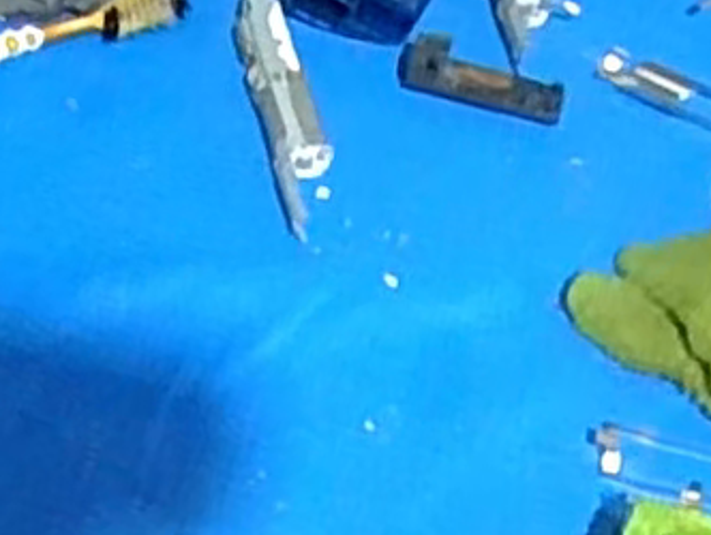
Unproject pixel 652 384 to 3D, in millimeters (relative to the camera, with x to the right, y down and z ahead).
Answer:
(93, 36, 437)

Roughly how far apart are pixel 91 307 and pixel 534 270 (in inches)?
5.77

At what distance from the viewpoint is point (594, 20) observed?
21.16 inches

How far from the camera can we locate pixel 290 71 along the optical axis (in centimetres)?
48.9

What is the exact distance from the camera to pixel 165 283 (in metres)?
0.446

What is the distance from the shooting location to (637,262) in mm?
463

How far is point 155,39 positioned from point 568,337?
18.9 cm

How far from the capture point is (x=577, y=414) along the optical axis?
1.415 ft

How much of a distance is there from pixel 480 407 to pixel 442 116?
0.403ft

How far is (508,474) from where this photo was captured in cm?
41.7

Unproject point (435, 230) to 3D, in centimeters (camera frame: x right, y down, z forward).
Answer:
(2.7, -1.3, 47.0)

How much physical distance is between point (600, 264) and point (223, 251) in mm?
126

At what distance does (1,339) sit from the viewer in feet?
1.400

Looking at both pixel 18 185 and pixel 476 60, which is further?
pixel 476 60

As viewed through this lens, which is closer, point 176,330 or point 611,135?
point 176,330

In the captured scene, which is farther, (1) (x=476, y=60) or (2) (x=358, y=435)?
(1) (x=476, y=60)

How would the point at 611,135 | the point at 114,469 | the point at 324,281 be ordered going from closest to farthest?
the point at 114,469 < the point at 324,281 < the point at 611,135

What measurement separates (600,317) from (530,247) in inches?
1.43

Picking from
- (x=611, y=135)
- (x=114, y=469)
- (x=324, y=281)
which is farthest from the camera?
(x=611, y=135)

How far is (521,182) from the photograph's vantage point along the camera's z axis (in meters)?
0.487

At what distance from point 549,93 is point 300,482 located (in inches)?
7.12

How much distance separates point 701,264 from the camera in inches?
17.81

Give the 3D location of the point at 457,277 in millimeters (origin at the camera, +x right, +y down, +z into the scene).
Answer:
(34, 3, 458)
